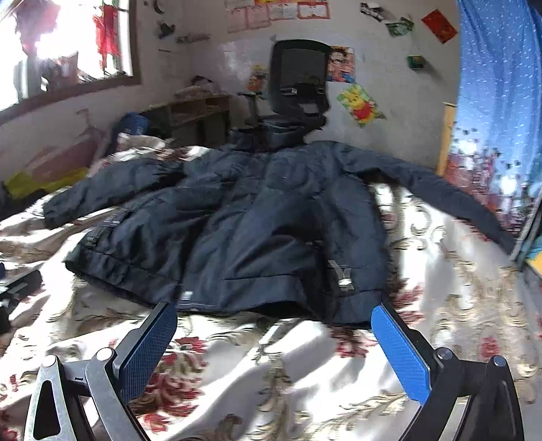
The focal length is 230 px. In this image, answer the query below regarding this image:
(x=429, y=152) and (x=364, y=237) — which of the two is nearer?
(x=364, y=237)

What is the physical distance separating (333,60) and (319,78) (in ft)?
2.464

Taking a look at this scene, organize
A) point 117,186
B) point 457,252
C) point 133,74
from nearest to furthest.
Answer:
point 457,252, point 117,186, point 133,74

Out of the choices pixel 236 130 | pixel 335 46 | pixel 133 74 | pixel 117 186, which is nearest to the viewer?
pixel 117 186

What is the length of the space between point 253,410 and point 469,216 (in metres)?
0.421

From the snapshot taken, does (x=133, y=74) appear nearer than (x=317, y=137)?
Yes

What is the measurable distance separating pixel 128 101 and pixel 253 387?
5.442 feet

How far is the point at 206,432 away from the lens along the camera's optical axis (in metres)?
0.138

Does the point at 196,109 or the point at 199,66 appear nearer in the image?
the point at 196,109

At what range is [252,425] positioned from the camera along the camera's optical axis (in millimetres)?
151

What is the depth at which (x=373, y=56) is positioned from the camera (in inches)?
61.88

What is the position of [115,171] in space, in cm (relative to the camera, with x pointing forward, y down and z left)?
(54.3, -14.9, 44.3)

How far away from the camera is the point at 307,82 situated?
1.229 metres

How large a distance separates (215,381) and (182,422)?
0.196 feet

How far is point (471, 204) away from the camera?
0.296m

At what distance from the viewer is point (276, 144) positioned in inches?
28.10

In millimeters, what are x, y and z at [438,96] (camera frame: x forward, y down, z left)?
(1585, -1264, -1625)

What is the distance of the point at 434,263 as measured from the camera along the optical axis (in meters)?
0.275

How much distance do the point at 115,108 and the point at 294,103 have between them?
1102 mm

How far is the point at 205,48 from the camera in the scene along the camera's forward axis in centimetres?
173.7

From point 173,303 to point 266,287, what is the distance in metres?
0.127

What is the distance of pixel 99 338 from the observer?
193 millimetres

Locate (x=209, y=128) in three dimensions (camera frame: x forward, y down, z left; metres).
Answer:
(2.170, -0.940, 0.627)
